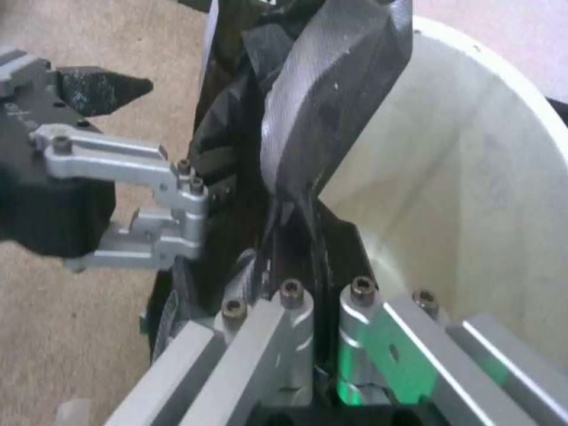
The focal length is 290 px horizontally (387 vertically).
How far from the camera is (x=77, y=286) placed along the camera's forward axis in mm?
458

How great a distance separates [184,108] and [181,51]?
0.121 meters

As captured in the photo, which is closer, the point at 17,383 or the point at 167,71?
the point at 17,383

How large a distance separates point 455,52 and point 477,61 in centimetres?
1.7

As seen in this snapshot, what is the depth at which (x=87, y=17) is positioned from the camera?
0.661m

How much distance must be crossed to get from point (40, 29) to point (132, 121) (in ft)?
1.064

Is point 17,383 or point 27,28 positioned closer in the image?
point 17,383

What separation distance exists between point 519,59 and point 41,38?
937 millimetres

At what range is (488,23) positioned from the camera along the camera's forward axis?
0.420 meters

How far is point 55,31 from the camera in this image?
25.45 inches

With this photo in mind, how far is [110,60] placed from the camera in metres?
0.620

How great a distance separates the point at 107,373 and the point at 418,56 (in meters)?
0.495

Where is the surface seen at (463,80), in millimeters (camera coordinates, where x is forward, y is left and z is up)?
(231, -144, 80)

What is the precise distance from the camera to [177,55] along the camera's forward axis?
0.617 metres

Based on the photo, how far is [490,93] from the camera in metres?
0.219

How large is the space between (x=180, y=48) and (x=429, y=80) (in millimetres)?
545

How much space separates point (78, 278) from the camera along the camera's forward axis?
462 millimetres

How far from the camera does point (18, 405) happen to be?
0.407m

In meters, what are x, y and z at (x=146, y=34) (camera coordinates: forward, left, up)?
(0.645, 0.315, 0.302)

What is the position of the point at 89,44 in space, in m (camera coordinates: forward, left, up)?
(0.635, 0.439, 0.282)

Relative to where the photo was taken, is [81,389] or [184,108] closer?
[81,389]
